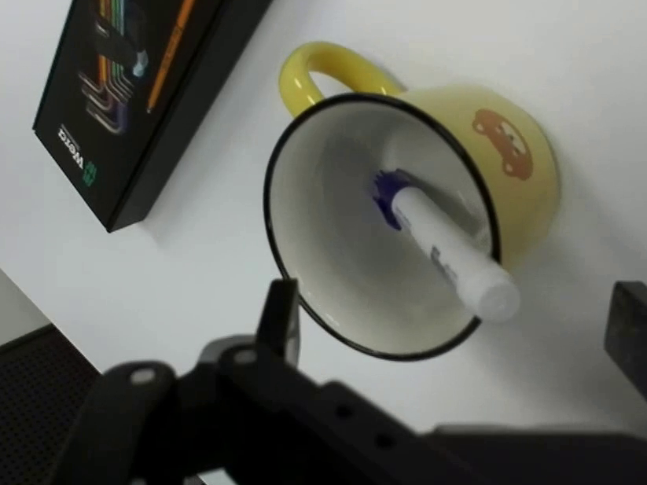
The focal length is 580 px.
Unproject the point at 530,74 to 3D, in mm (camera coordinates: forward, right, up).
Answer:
(234, 85, 70)

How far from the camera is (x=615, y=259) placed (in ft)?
0.778

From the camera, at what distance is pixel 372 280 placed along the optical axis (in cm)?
23.9

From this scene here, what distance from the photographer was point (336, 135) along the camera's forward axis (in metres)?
0.220

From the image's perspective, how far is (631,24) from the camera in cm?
20.7

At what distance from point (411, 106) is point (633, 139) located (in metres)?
0.102

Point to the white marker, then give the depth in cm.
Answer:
[441, 243], 18.3 cm

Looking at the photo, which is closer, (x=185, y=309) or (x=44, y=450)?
(x=185, y=309)

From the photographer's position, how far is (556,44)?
22.4 cm

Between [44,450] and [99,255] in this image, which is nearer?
[99,255]

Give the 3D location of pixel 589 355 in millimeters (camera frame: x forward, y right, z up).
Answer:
(258, 121, -52)

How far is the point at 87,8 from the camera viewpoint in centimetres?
33.7

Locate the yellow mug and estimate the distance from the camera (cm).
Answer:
[534,203], 20.9 cm

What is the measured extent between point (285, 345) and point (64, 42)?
1.029 ft

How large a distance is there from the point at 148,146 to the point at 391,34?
16.2 centimetres

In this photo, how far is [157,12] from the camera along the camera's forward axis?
304mm

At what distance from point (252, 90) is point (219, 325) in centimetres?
17.4

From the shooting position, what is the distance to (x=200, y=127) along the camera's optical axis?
1.184 ft

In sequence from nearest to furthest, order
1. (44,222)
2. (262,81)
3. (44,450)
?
(262,81) < (44,222) < (44,450)
